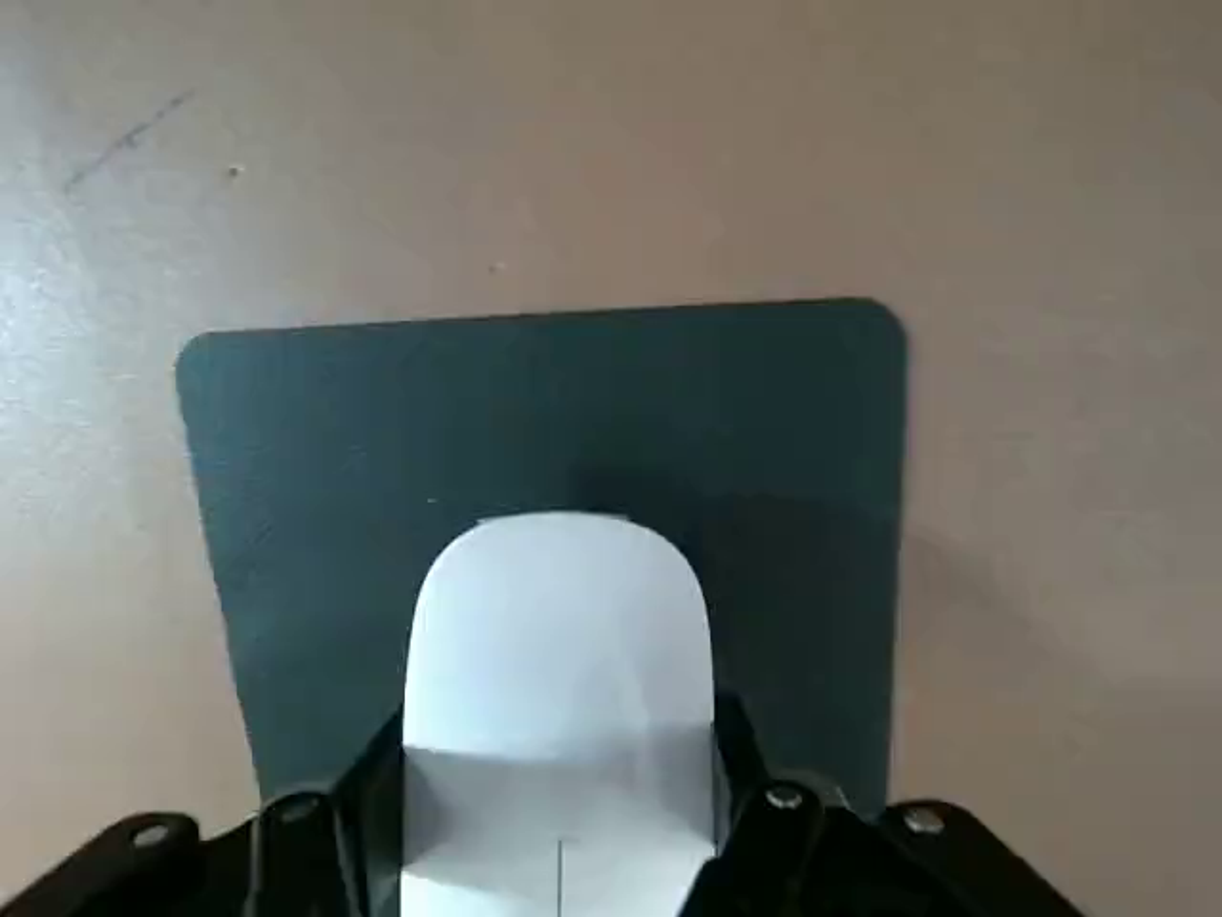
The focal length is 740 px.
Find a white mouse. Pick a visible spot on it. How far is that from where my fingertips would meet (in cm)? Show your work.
Where the fingertips would meet: at (572, 720), depth ≈ 15.6 cm
White mouse: at (558, 692), depth ≈ 13.0 cm
Forward = object depth - fingertip depth = 13.0 - 15.6 = -2.6 cm
Right of the fingertips ≈ -0.1 cm
Down from the fingertips ≈ -1.4 cm
Total distance = √(forward² + right² + down²) = √((-2.6)² + (-0.1)² + (-1.4)²) = 3.0 cm
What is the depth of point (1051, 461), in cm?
15.3
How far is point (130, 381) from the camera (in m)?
0.170
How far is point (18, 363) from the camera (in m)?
0.172
